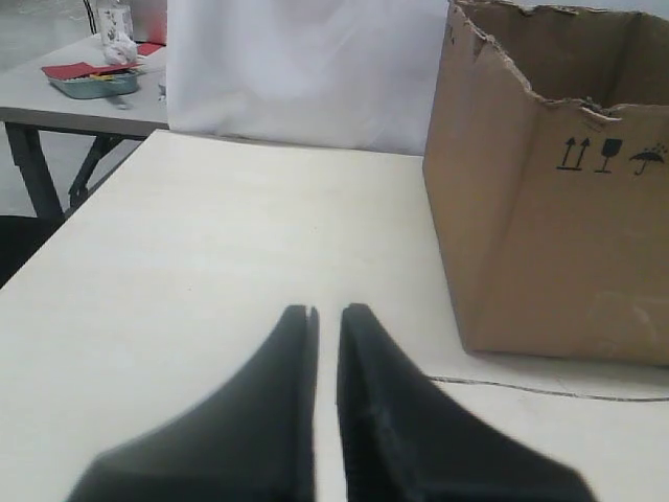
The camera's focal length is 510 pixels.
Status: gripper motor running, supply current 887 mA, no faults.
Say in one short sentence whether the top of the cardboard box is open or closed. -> The top of the cardboard box is open.
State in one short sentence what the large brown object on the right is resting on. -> The cardboard box is resting on the white table.
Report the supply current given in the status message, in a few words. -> 887 mA
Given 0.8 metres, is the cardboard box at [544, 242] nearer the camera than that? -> yes
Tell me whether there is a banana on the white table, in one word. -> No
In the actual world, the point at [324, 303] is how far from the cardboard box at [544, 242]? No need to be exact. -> About 0.18 metres apart.
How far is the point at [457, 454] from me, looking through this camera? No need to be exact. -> It's roughly 0.06 metres from the lens.
